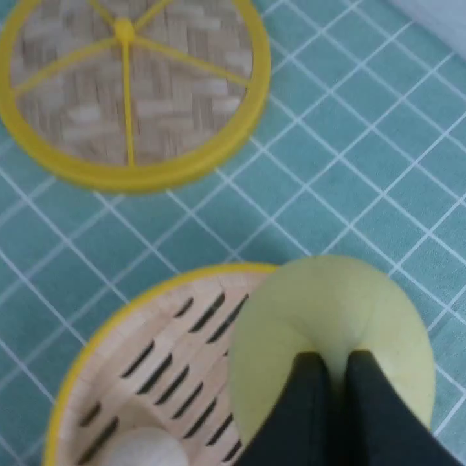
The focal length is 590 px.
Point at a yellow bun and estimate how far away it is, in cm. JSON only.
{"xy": [327, 308], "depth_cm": 12.1}
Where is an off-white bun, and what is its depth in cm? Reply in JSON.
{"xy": [143, 447], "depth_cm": 34.1}
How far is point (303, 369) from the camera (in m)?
0.105
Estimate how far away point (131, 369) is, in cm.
38.5
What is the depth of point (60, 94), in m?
0.459
